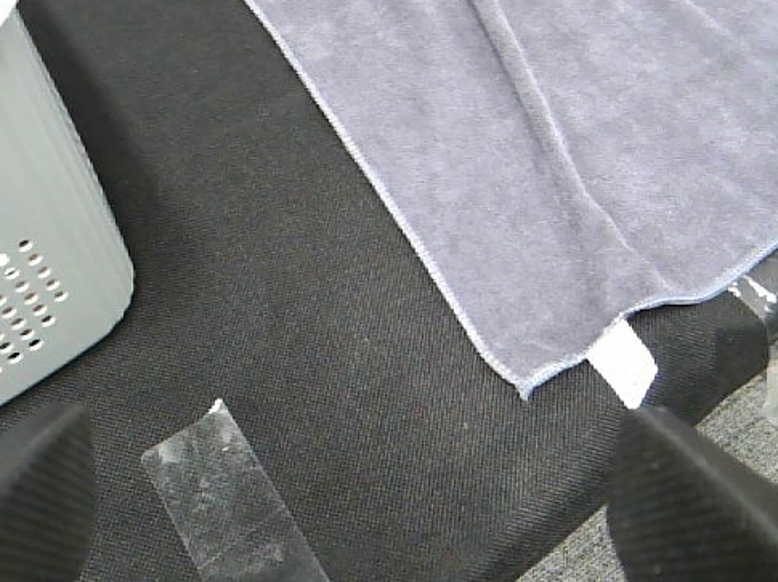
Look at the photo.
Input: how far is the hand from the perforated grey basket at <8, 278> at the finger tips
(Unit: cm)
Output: 24.0
